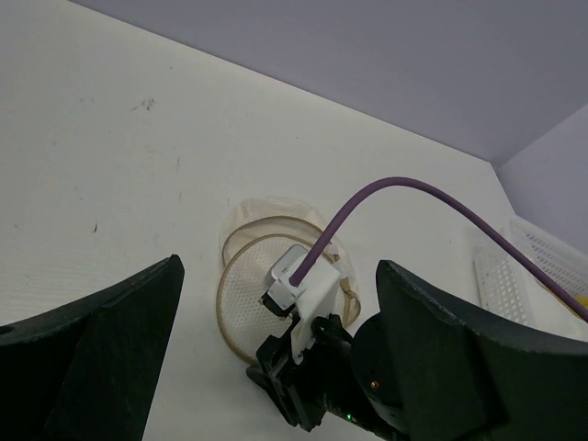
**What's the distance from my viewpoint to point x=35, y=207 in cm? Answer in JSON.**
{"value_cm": 37.1}

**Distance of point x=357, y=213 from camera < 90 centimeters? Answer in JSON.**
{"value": true}

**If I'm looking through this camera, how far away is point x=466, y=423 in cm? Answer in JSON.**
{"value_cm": 7.4}

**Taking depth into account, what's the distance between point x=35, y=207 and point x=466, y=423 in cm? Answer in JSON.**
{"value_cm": 42.9}

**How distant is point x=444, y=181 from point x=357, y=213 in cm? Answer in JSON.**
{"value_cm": 30.7}

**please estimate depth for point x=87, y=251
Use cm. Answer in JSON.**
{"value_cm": 37.4}

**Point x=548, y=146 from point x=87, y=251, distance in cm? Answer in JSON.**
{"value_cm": 101.4}

